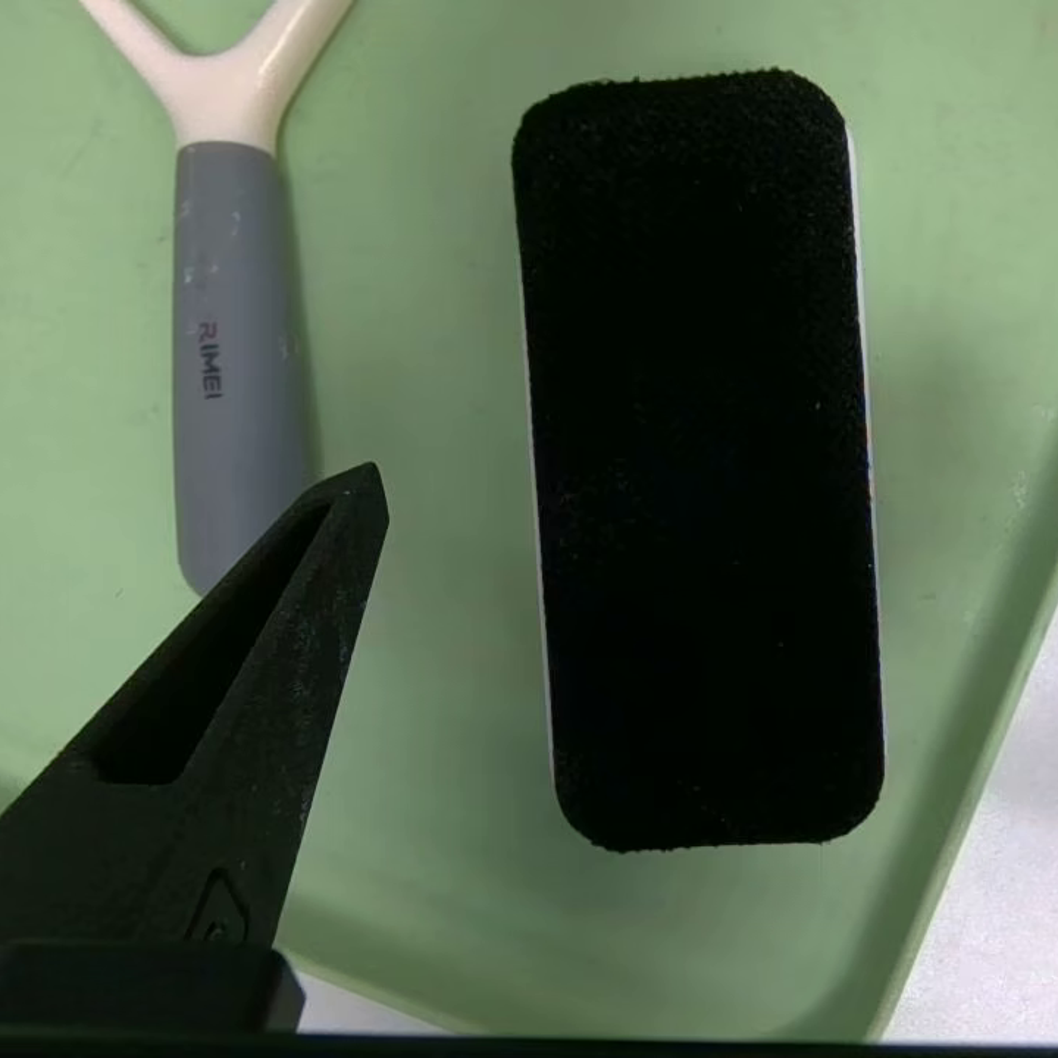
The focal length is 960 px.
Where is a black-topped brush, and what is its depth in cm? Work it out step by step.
Position in the image: (698, 293)
Endpoints: (675, 79), (728, 845)
Size in pixels = √((728 - 675)² + (845 - 79)²) = 768 px
Physical size ≈ 12.7 cm
Depth = focal length × physical size / size in pixels = 960 × 12.7 / 768 = 15.9 cm
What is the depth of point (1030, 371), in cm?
18.3
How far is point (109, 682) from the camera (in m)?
0.194
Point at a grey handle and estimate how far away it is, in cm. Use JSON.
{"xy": [222, 369], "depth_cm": 16.8}
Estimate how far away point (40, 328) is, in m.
0.191
